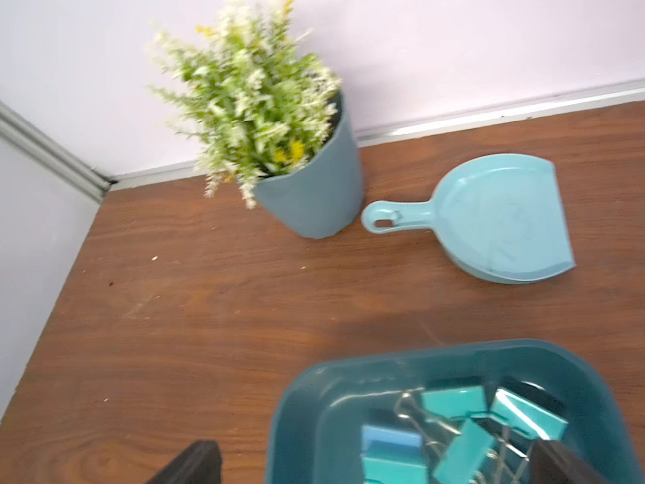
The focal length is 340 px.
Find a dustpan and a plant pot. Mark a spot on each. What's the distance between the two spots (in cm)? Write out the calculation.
Dustpan: pixel (503, 218), depth: about 36.4 cm
Plant pot: pixel (312, 196), depth: about 33.7 cm
Offset in the image plane: about 20.4 cm
Depth offset = 36.4 - 33.7 = 2.7 cm
Total distance = sqrt(offset in the image plane^2 + depth offset^2) = sqrt(20.4^2 + 2.7^2) = 20.6 cm
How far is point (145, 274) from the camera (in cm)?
49.2
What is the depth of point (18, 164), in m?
0.506
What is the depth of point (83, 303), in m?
0.501
